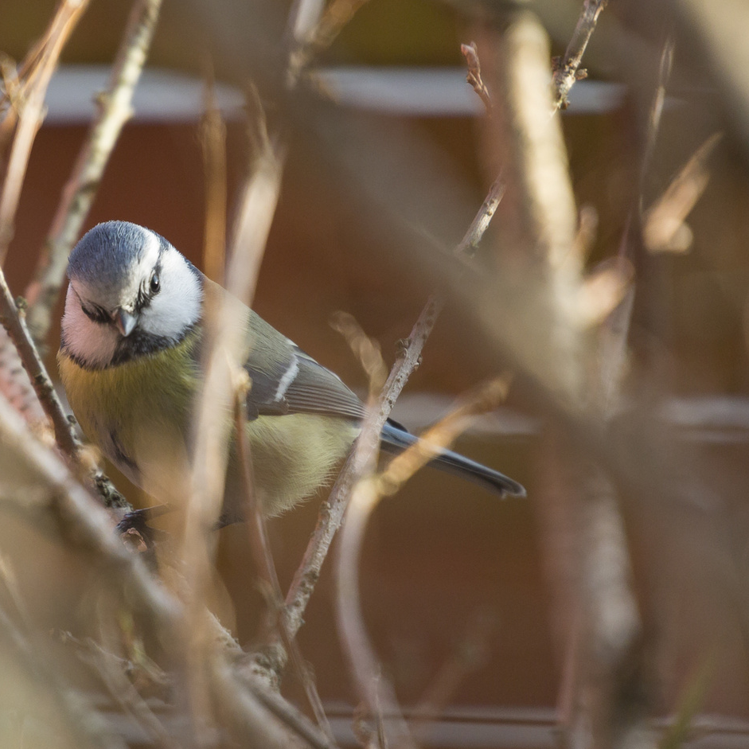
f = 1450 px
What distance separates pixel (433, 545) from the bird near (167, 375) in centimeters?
9.7 cm
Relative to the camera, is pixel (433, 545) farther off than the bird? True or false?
true
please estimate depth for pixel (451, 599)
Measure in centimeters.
35.1 cm
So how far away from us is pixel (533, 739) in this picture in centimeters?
34.1 cm
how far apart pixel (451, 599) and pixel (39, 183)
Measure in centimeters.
14.3 cm
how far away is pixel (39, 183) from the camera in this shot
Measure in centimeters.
35.4 cm
